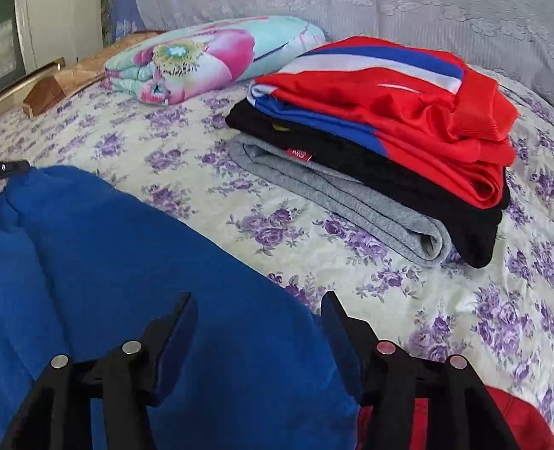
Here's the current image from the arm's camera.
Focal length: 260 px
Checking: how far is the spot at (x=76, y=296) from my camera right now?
roughly 13.4 centimetres
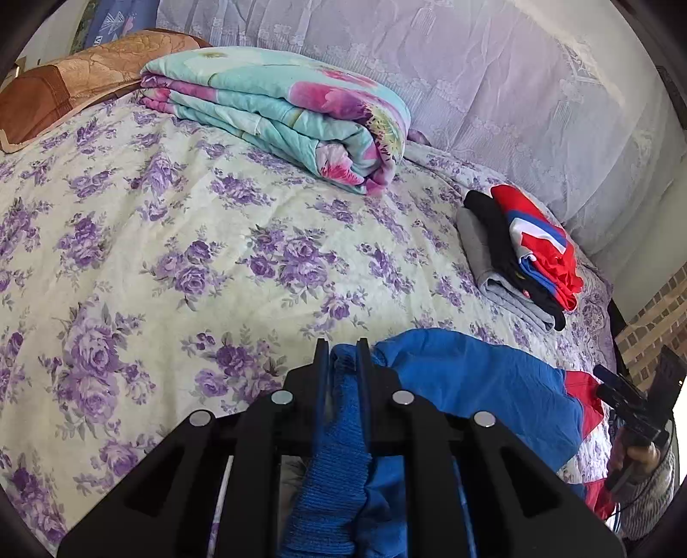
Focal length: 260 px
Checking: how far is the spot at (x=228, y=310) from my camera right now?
roughly 14.5 centimetres
